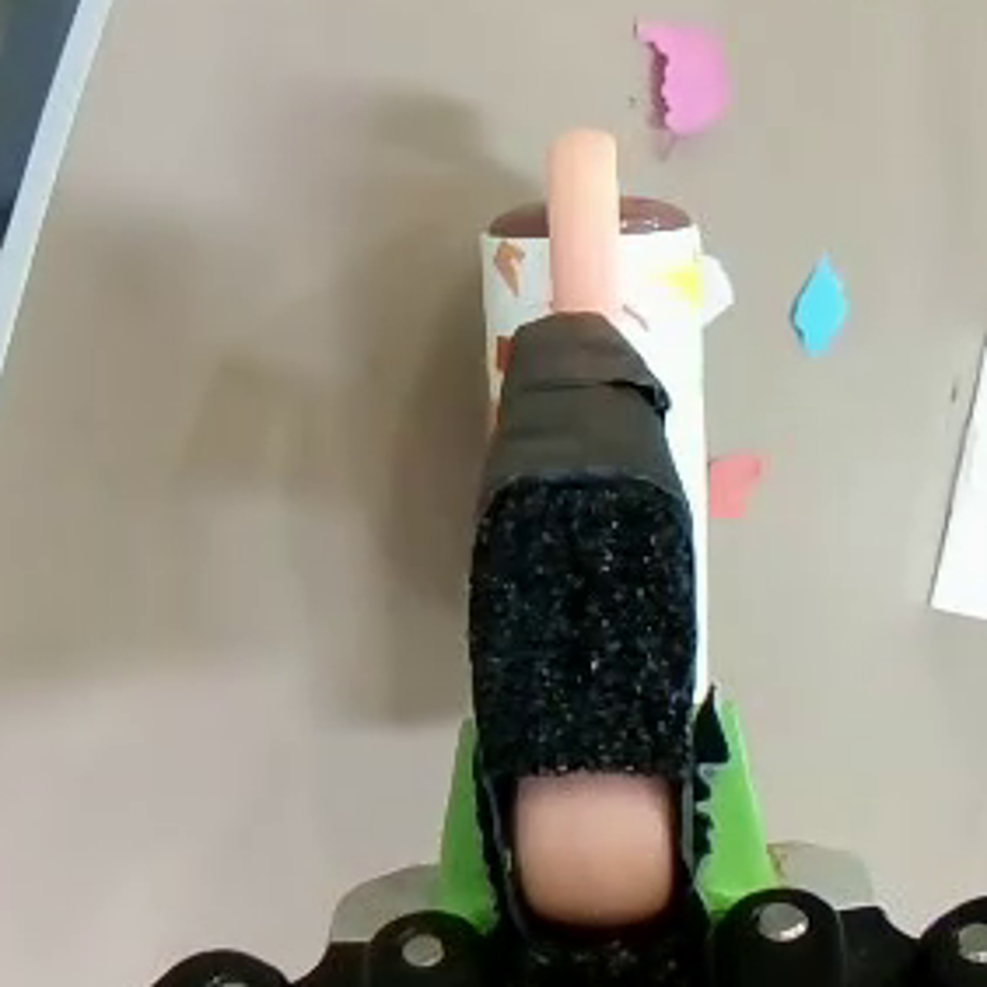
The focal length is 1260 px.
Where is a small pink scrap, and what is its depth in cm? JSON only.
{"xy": [691, 64], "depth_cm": 30.1}
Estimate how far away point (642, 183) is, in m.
0.299
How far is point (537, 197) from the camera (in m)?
0.277
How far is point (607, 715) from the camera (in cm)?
10.7
